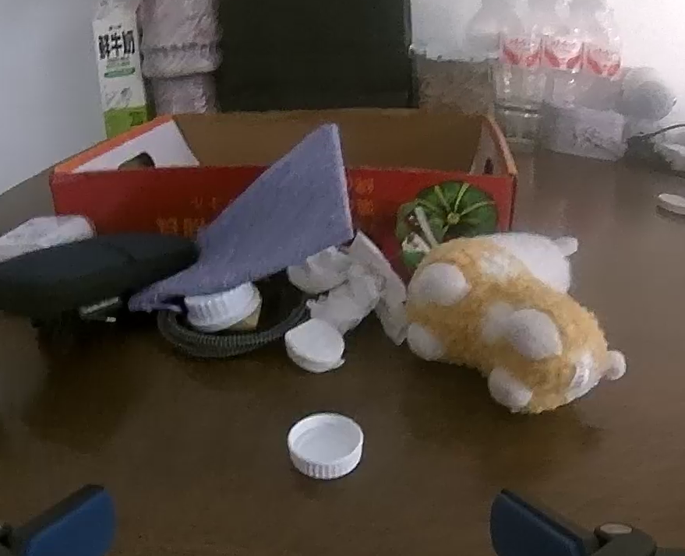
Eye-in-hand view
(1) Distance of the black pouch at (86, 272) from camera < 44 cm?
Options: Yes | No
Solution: Yes
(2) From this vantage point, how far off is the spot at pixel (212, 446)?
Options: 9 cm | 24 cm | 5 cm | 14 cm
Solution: 24 cm
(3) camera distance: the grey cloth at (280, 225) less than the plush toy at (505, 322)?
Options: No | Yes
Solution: No
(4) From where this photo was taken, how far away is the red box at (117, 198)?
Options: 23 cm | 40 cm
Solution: 40 cm
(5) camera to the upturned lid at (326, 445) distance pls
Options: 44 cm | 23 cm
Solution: 23 cm
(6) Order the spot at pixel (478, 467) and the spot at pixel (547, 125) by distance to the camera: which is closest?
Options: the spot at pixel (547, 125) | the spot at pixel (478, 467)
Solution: the spot at pixel (478, 467)
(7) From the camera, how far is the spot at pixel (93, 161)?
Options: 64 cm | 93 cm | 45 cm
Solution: 45 cm
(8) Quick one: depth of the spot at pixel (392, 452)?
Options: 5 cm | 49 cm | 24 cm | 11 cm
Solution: 24 cm
